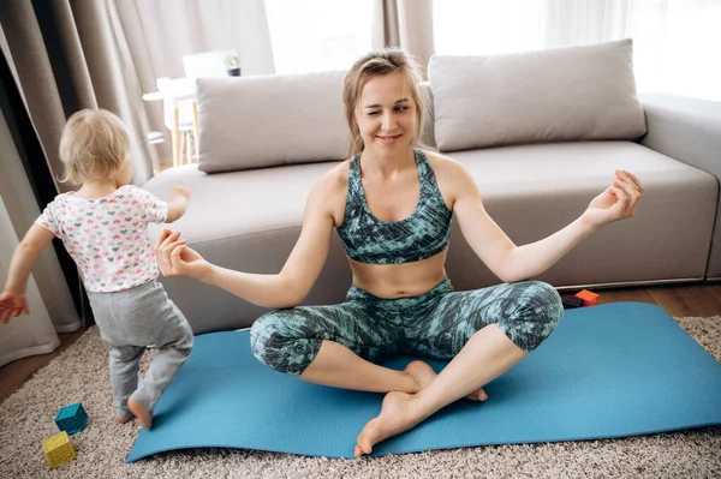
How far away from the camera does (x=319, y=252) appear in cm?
123

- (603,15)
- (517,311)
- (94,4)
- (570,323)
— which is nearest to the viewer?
(517,311)

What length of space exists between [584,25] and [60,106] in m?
3.20

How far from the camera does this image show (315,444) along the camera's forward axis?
114 cm

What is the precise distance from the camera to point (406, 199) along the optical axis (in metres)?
1.24

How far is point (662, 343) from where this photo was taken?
133 cm

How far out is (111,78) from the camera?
2029mm

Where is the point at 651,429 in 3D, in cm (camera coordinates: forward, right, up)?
(108, 62, -40)

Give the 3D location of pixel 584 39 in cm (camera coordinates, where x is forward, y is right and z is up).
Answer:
(344, 151, 136)

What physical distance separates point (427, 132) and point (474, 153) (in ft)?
0.77

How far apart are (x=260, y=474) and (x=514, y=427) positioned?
0.57m

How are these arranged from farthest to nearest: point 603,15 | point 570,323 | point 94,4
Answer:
point 603,15
point 94,4
point 570,323

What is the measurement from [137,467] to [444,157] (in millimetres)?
1034

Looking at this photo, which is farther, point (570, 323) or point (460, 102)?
point (460, 102)

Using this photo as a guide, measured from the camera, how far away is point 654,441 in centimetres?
108

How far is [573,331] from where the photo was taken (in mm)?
1425

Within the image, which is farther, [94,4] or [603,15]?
[603,15]

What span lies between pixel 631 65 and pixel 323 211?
159cm

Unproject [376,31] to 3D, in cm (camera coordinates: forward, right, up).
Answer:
(337, 11, 137)

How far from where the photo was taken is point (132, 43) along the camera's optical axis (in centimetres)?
381

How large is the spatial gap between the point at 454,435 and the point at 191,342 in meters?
0.71

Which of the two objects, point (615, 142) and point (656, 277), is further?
point (615, 142)

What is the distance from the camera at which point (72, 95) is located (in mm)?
1884
